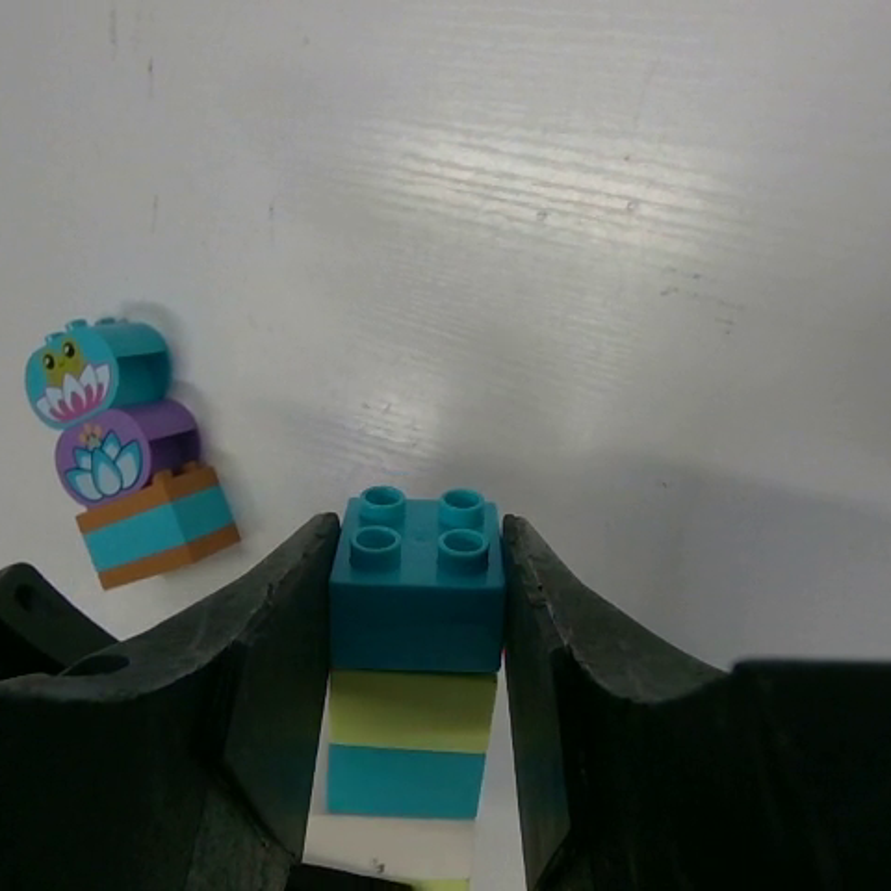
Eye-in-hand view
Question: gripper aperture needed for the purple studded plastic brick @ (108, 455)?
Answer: 0.035 m

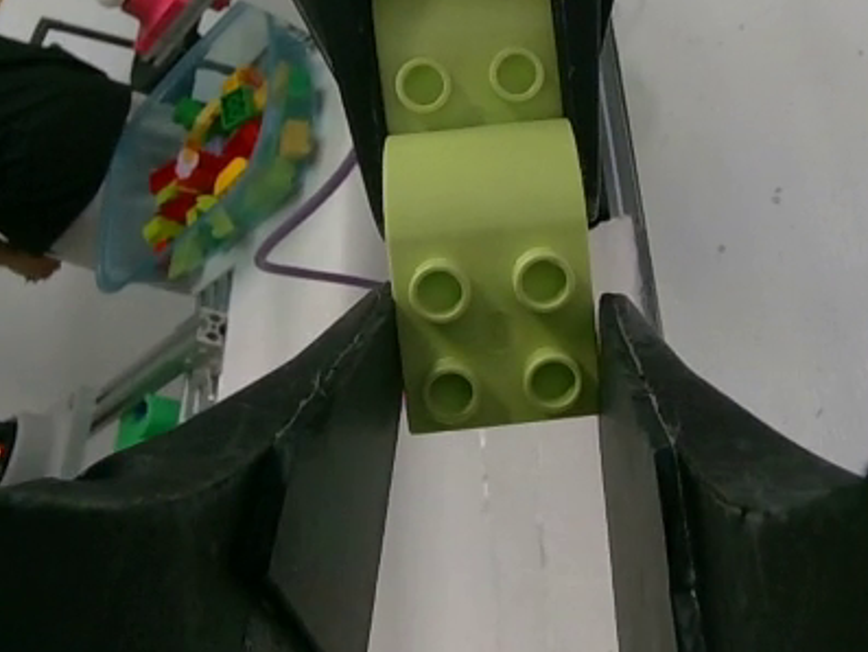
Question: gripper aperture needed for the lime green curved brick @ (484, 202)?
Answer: 0.031 m

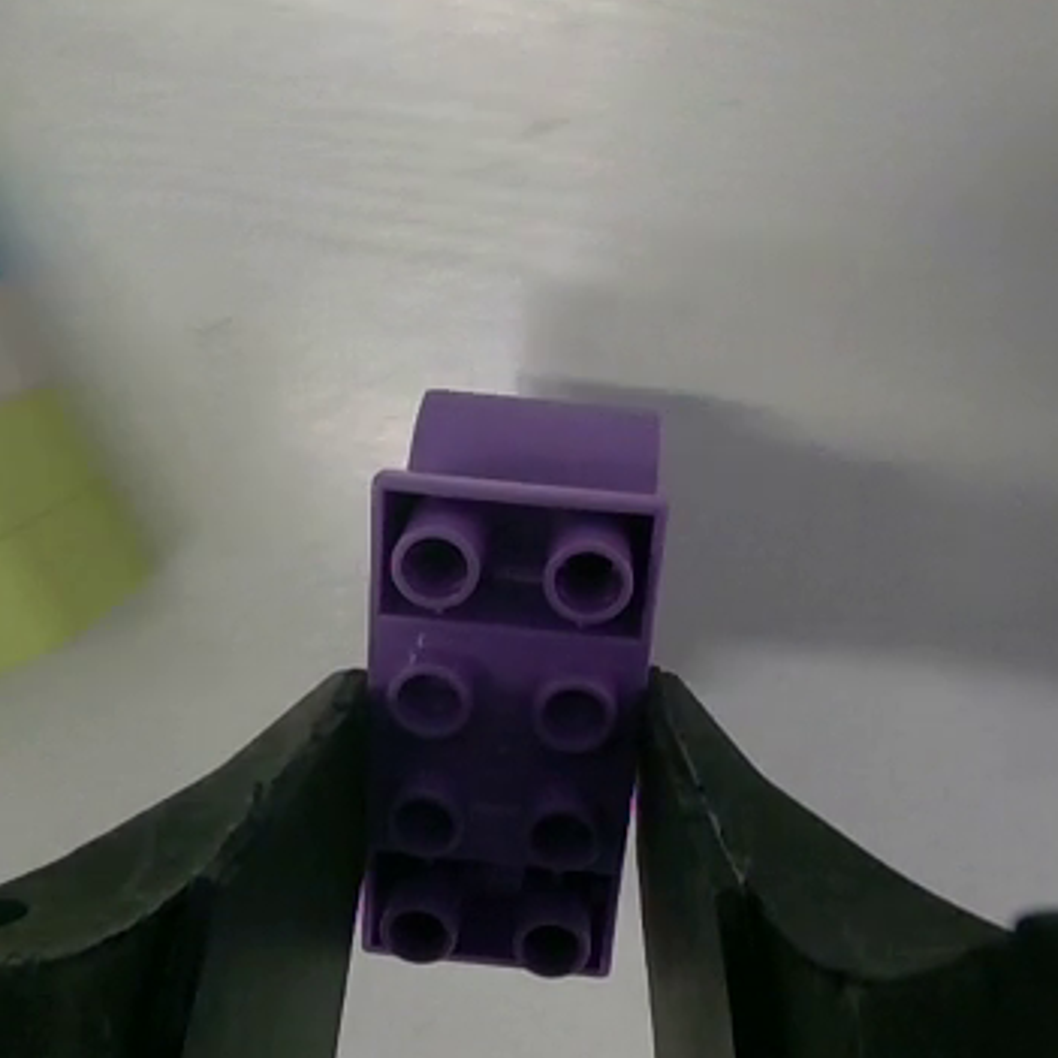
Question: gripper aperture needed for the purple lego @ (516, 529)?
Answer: 0.032 m

